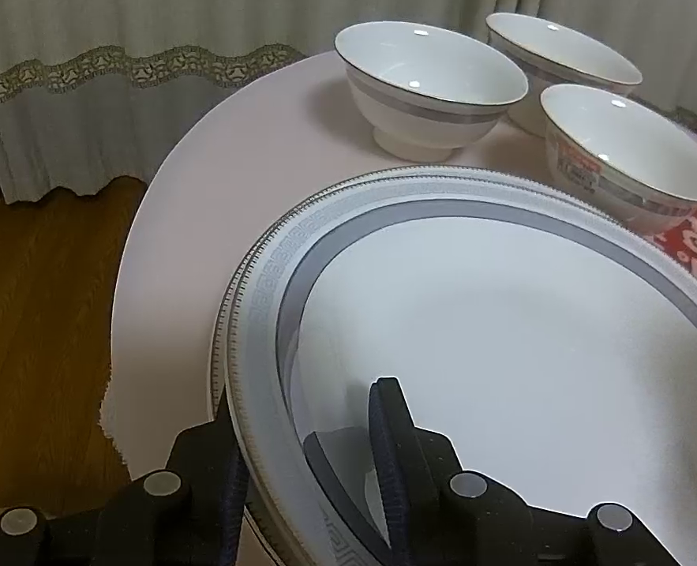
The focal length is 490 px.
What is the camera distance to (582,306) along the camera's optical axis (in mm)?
176

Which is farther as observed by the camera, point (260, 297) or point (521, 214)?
point (521, 214)

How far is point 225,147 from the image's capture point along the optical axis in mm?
232

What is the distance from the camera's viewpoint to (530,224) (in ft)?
0.612

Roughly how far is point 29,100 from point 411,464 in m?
1.148

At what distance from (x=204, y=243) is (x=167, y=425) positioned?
3.03 inches

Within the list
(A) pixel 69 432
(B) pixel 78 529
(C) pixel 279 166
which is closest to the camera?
(B) pixel 78 529

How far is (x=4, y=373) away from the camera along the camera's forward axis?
85.0cm

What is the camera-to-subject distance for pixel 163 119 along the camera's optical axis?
98.9cm

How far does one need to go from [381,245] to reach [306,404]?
63 millimetres

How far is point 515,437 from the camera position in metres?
0.143

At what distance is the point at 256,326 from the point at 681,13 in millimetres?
1229

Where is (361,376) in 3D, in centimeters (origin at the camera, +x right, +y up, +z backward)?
(0.4, -2.5, -13.5)

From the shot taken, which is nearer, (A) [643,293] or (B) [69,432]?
(A) [643,293]

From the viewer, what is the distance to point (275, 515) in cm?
8.5

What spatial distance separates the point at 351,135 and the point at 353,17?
75.4 centimetres

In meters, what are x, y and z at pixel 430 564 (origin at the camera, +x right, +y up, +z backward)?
(0.013, -0.043, -0.067)

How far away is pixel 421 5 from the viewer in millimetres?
856

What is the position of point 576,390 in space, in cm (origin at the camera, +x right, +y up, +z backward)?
(7.9, -3.7, -15.7)

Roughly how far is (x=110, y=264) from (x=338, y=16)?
74.5 cm

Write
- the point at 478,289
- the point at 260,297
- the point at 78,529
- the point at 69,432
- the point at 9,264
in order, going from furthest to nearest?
the point at 9,264 → the point at 69,432 → the point at 478,289 → the point at 260,297 → the point at 78,529

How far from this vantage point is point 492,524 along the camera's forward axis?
0.222 feet

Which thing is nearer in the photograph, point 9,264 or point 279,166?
point 279,166
